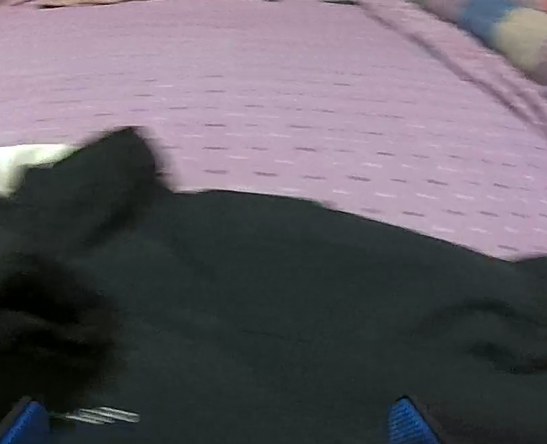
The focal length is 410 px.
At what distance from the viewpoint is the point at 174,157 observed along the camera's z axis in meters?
0.461

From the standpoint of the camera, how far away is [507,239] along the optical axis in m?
0.414

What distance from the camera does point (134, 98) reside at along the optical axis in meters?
0.579

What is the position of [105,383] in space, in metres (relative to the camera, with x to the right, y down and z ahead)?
(-0.087, 0.084, 0.190)

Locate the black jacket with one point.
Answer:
(250, 319)

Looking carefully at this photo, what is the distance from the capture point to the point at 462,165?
514 millimetres

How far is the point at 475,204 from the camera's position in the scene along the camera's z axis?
17.87 inches

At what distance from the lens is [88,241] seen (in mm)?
287

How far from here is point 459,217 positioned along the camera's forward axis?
434 millimetres

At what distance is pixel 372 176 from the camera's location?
0.474m

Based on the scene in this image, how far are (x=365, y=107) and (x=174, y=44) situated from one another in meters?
0.419

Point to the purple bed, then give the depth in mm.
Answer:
(283, 104), 588 mm

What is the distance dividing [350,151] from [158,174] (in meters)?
0.253

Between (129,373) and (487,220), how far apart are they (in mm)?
412

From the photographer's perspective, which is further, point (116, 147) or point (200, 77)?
point (200, 77)

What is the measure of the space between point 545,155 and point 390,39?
514 millimetres

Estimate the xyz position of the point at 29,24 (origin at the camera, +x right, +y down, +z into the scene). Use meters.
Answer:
(-0.688, -0.619, 0.969)

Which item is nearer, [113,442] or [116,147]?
[113,442]

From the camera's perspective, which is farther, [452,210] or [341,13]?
[341,13]
